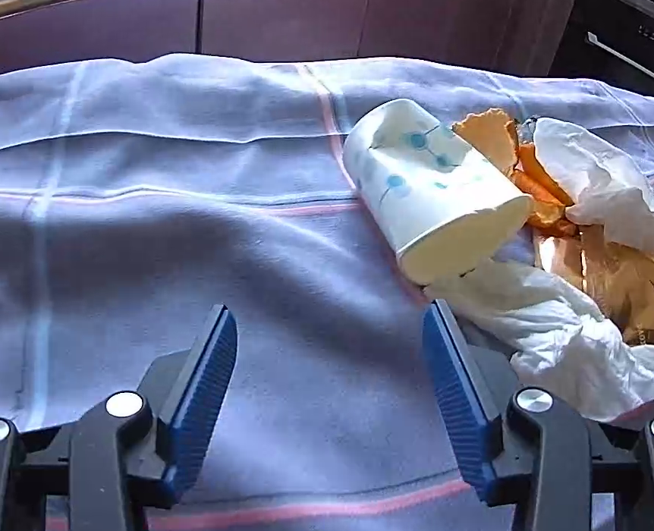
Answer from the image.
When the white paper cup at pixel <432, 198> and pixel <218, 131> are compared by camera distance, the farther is pixel <218, 131>.
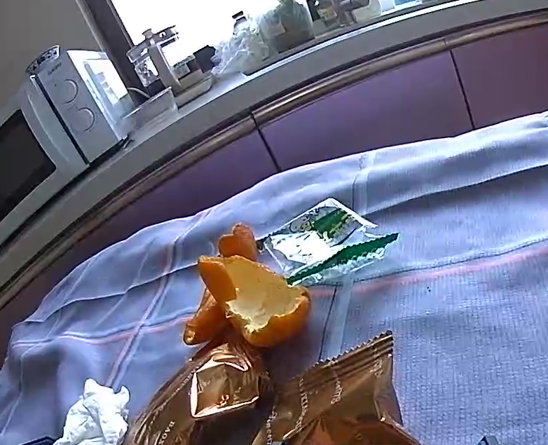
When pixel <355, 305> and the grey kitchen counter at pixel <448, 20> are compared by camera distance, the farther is the grey kitchen counter at pixel <448, 20>.
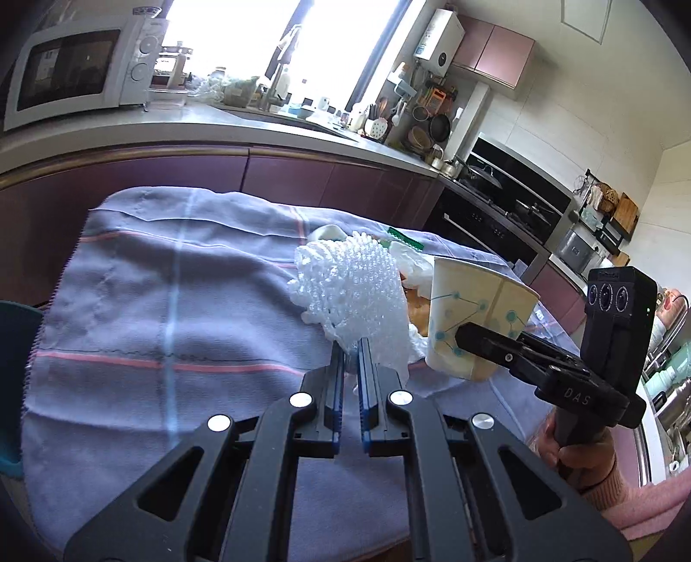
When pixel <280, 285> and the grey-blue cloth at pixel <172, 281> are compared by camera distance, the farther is pixel <280, 285>.
